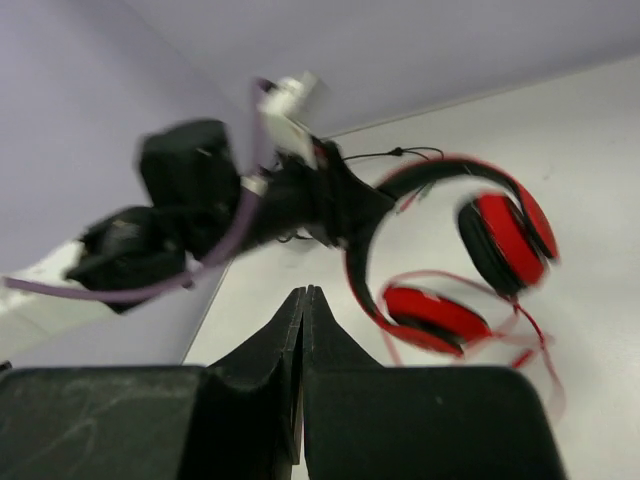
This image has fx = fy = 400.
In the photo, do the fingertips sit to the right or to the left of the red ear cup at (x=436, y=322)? Left.
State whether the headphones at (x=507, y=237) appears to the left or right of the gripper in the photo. Right.
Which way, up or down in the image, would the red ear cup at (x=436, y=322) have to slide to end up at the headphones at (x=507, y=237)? Up.
